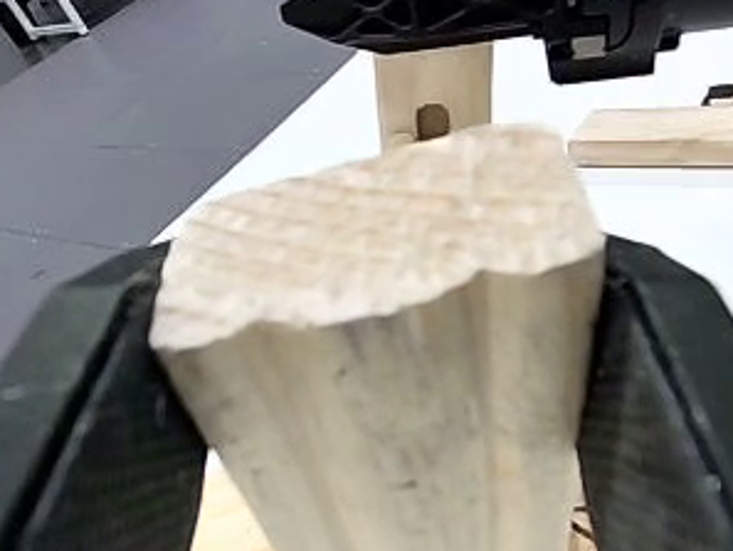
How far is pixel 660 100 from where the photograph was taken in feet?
1.544

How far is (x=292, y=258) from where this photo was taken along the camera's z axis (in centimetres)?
7.7

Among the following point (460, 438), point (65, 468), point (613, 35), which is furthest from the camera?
point (613, 35)

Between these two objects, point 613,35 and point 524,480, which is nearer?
point 524,480

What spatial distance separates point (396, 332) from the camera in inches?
2.83

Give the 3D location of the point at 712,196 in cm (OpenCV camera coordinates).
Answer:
(18.7, -4.3, 38.7)

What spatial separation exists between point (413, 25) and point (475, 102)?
0.134 ft

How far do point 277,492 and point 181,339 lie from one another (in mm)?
27

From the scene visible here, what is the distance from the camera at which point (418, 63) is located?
0.222 meters

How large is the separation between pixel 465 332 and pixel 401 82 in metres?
0.169

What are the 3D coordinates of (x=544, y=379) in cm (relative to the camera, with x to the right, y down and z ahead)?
(1.9, 1.1, 7.8)

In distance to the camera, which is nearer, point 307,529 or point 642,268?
point 642,268

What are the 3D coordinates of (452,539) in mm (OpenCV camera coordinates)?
(12, 35, 101)

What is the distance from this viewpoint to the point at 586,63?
19.7cm

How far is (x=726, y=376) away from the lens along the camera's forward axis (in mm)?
61

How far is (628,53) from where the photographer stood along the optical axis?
0.194 m

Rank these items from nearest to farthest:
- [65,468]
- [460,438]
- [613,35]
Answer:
[65,468]
[460,438]
[613,35]

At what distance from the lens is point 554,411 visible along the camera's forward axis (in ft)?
0.268

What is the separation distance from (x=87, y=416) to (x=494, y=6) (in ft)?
0.533

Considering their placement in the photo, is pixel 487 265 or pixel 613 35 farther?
pixel 613 35

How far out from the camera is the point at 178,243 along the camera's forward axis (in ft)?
0.269

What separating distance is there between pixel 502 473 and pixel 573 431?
1.1 centimetres

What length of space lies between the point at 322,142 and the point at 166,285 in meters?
0.548
